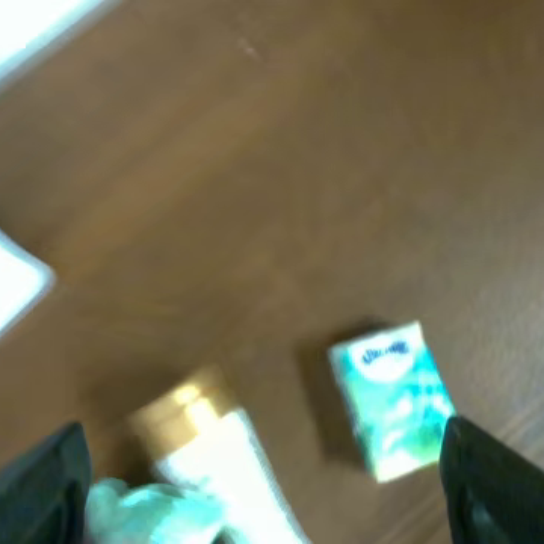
The Euclidean distance from the gripper fingertips to the green packet seen at [386, 372] is 18.6 centimeters.
